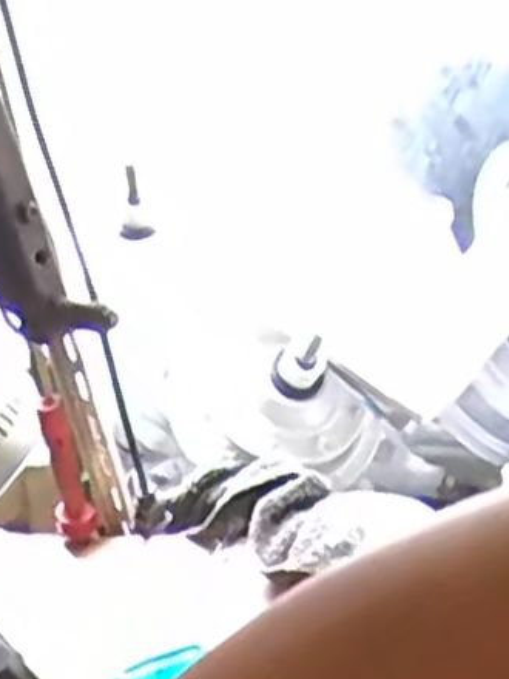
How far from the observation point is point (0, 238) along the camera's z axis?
1.942 feet

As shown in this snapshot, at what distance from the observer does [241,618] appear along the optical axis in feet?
2.179

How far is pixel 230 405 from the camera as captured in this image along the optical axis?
79.2 centimetres

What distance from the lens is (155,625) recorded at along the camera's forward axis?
0.705 m

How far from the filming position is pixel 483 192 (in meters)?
0.892

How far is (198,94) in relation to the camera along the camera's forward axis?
1345mm

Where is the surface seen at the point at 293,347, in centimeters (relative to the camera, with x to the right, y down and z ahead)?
(2.8, 0.7, 76.9)

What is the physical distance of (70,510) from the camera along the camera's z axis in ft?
2.391

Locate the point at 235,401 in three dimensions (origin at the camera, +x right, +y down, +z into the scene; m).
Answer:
(-0.014, 0.047, 0.791)

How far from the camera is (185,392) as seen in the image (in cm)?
80.1

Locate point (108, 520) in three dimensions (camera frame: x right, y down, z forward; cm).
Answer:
(-10.4, 12.9, 75.3)

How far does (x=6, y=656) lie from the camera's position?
0.510m
